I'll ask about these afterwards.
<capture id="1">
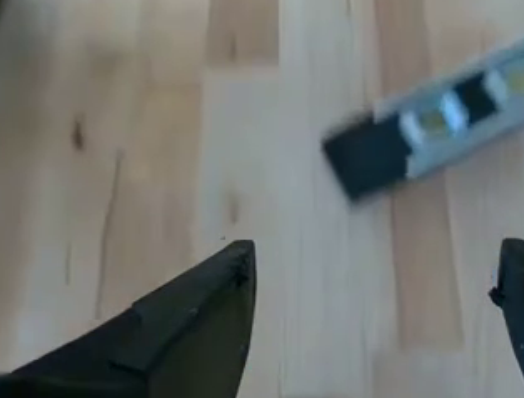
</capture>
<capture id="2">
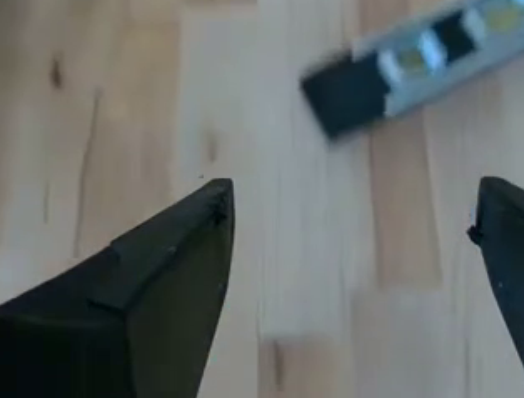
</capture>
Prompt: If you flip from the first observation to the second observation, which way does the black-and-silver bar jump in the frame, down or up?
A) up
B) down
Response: A

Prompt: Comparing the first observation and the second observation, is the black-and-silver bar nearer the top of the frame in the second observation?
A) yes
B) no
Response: A

